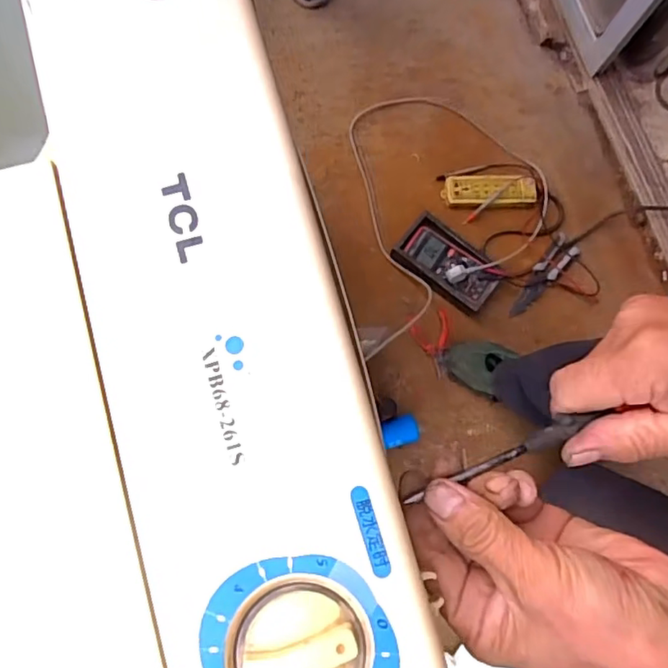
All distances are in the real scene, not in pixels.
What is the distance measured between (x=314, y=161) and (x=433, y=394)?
594 mm

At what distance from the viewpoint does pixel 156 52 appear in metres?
0.246

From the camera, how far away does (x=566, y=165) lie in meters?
1.341

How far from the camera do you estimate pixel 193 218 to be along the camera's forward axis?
0.777 ft

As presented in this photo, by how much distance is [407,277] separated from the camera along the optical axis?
1212 mm

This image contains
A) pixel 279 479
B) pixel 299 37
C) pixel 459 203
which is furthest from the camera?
pixel 299 37

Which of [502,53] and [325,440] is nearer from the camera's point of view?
[325,440]

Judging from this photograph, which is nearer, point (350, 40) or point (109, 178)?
point (109, 178)

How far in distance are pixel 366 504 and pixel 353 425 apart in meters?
0.031

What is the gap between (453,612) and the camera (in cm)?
27.3

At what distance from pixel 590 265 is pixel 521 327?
0.213 m

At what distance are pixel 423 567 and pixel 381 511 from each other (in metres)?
0.075

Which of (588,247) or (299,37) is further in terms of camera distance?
(299,37)

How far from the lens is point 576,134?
1.400 meters

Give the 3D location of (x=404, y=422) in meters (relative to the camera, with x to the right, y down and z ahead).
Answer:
(0.139, 0.173, 1.113)

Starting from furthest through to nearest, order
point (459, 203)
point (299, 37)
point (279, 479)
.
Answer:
point (299, 37), point (459, 203), point (279, 479)

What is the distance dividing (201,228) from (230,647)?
16.5 centimetres

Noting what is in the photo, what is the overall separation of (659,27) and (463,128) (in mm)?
613

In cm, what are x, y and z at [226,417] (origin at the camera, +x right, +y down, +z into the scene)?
(-4.3, 3.3, 22.5)

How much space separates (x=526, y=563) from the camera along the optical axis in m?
0.245

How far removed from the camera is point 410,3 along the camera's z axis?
1514mm

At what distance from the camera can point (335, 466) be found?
0.225 meters

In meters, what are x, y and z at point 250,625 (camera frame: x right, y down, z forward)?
(-0.032, 0.113, 0.220)
